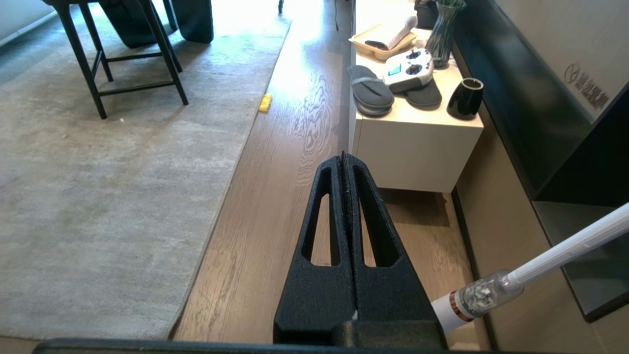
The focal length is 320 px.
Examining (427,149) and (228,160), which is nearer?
(427,149)

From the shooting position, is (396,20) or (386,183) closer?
(386,183)

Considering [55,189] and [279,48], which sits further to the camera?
[279,48]

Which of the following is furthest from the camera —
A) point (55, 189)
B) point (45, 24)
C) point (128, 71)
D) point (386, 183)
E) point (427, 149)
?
point (45, 24)

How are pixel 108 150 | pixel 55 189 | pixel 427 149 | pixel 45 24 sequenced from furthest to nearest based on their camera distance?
pixel 45 24, pixel 108 150, pixel 55 189, pixel 427 149

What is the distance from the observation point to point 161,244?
3.568ft

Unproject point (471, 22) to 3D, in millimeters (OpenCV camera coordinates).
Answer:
(620, -590, 1227)

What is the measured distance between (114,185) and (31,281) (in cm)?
41.8

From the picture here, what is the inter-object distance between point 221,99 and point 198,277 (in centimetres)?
101.2

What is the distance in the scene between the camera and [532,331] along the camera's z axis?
72.6 cm

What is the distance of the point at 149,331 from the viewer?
2.915ft

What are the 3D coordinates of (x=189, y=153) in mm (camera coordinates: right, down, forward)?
(-552, -88, 1407)

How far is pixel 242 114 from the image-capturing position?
161.4 centimetres

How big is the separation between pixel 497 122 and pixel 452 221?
0.40 m

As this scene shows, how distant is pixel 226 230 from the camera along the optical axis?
3.729ft

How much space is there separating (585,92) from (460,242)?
624 mm

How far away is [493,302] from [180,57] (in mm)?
2098

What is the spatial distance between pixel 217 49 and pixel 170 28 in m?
0.48

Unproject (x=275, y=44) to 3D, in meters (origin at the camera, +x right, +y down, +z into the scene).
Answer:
(-0.257, -0.879, 2.167)

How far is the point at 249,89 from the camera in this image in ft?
5.83

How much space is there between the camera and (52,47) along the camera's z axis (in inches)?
81.18

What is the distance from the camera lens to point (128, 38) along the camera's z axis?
2.03 metres

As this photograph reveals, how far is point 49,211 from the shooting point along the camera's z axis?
3.849 feet
